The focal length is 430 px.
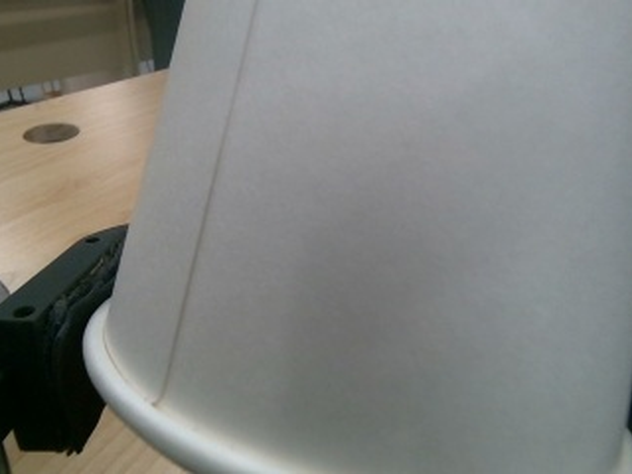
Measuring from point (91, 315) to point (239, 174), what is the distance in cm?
4.1

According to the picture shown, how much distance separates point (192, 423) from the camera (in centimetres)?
5.4

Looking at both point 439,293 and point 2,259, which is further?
point 2,259

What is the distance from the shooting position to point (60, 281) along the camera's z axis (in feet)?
0.233

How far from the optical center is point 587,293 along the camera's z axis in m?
0.053

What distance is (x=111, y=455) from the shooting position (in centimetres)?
16.4

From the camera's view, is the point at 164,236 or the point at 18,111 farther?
the point at 18,111

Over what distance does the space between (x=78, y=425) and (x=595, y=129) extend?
0.086m

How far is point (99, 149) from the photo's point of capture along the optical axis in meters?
0.375

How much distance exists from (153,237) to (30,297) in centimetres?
2.7

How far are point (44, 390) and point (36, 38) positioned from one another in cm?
165.0

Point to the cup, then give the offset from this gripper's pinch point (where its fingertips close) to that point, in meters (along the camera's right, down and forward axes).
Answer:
(403,228), offset (0.008, -0.008, -0.065)

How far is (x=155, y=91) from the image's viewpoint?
1.675 ft

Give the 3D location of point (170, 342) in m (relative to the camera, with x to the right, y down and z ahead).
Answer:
(-0.019, 0.014, 0.056)

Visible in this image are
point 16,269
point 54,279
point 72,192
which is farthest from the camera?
point 72,192

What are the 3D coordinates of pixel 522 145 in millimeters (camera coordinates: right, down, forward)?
(23, -10, 49)

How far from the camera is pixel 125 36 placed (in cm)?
150.2

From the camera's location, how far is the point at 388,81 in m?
0.049
